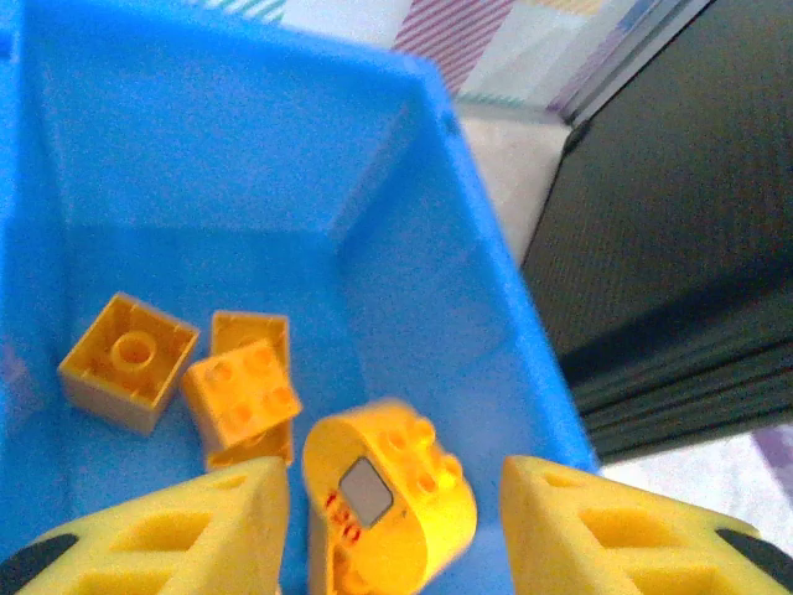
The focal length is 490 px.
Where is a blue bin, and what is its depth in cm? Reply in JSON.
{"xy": [409, 285], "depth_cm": 21.0}
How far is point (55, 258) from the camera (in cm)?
16.8
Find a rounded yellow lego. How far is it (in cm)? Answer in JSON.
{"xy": [390, 497], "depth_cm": 15.4}
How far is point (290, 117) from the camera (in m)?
0.193
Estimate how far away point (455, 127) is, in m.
0.192
